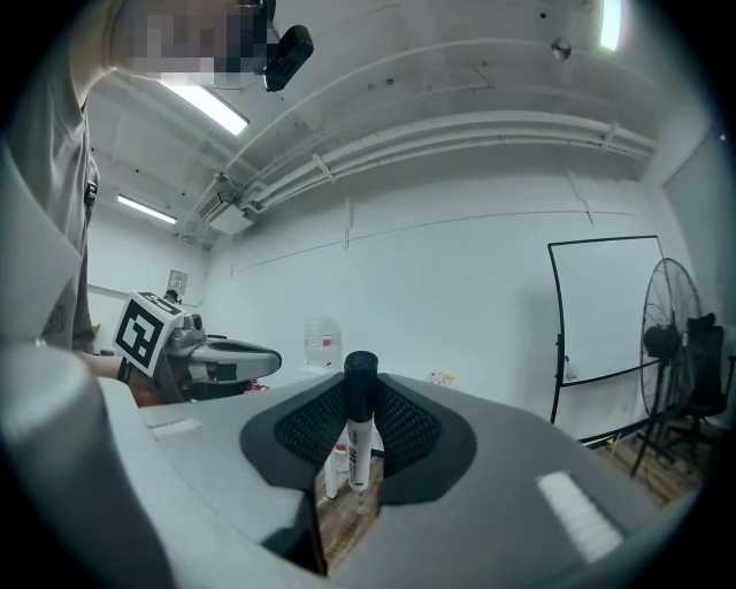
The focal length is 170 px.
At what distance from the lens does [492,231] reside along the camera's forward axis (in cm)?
118.4

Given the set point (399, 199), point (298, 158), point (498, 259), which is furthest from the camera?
point (298, 158)

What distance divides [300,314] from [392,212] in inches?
57.60

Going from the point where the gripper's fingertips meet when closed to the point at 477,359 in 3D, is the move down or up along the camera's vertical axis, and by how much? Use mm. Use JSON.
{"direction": "down", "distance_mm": 448}

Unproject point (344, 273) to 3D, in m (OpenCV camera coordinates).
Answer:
(-0.222, -0.179, 1.716)

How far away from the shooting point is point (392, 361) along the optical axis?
53.92 inches

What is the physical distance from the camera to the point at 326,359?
4.769 ft

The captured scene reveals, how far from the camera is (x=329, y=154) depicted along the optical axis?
4.334 feet

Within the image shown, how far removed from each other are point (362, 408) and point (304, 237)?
225.7 centimetres

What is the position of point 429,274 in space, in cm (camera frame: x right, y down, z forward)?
(51.0, -13.6, 136.1)

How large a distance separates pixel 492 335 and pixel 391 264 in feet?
3.264

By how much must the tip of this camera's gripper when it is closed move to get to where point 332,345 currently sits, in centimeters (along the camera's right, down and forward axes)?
(-30.1, 44.6, 142.5)

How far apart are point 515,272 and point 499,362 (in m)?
0.684

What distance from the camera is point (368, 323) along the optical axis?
151.8 centimetres

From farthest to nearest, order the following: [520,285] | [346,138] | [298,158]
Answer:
[298,158], [346,138], [520,285]

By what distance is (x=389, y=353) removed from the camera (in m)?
1.393

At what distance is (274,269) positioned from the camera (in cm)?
223.1

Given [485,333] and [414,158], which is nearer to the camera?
[485,333]

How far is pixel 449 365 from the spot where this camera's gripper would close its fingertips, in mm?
1343

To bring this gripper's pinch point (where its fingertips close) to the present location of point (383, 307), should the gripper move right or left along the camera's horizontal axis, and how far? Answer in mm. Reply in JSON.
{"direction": "right", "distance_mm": 152}

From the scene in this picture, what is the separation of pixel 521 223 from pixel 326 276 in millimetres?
1877

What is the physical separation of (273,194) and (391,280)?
1.805 m

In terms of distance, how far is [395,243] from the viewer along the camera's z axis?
5.039 feet

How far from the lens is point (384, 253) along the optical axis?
5.131 feet

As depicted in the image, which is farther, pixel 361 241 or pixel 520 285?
pixel 361 241

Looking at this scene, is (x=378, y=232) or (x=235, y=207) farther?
(x=235, y=207)

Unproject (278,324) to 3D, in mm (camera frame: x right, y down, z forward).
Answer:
(-1092, 422, 2010)
